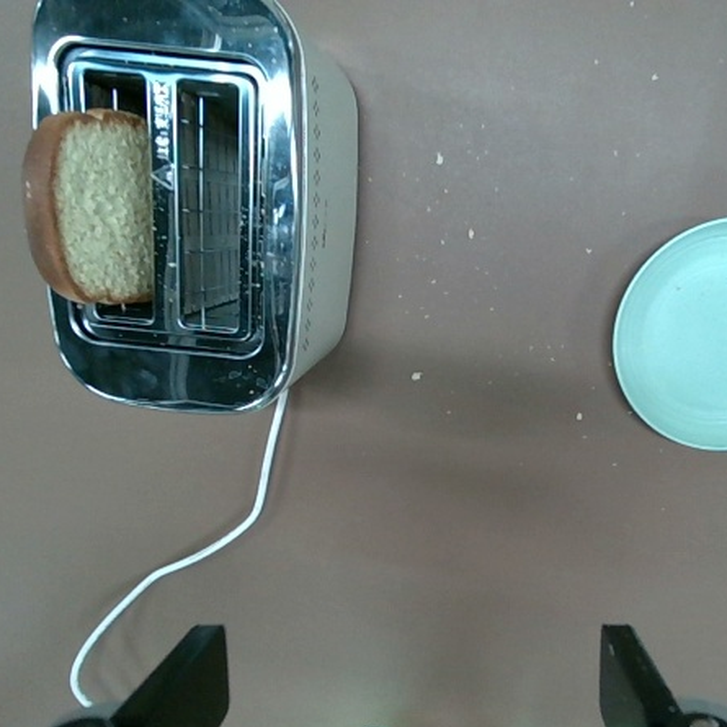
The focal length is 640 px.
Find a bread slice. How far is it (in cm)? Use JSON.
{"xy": [85, 164], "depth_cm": 33.2}
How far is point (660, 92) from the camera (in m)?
0.502
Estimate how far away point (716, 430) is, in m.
0.565
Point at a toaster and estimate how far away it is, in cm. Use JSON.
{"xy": [249, 110], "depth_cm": 34.6}
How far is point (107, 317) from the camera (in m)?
0.382
